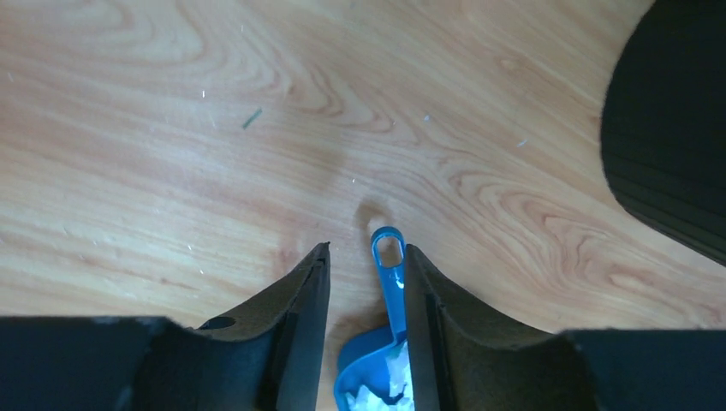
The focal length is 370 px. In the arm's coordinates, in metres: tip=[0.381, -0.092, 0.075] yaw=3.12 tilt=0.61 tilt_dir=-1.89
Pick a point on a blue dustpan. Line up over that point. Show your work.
Blue dustpan: pixel (366, 350)
Spot straight below the gripper: (342, 202)
Gap right in the image: about 0.013 m
Gap up in the image: about -0.096 m
Image right, in the arm's axes = (cos(yaw), sin(yaw)) = (cos(3.12), sin(3.12)) = (-1.000, 0.022)
Image up, in the arm's axes = (-sin(yaw), cos(yaw)) = (-0.022, -1.000)
Move = gap right * image right + gap up * image up = 0.013 * (-1.000, 0.022) + (-0.096) * (-0.022, -1.000) = (-0.011, 0.096) m
New position = tip + move = (0.381, -0.092) + (-0.011, 0.096) = (0.370, 0.004) m
Distance to move = sqrt((-0.011)^2 + 0.096^2) = 0.097 m
Already lined up (within 0.02 m)? 0.097 >= 0.02, so no
